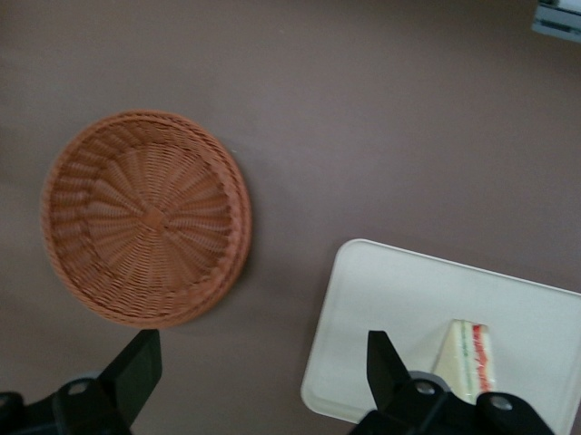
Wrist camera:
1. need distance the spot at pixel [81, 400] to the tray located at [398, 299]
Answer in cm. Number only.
45.9
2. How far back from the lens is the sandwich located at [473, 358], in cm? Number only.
46.1
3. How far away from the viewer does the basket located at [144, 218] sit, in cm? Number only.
51.2
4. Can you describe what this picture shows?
A robot gripper's two dark fingers reach in from the bottom edge over a plain surface holding a round wicker basket and a white tray with what looks like a wedge-shaped sandwich on it.
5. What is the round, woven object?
It is an empty wicker basket.
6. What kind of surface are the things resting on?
A plain grey-brown surface
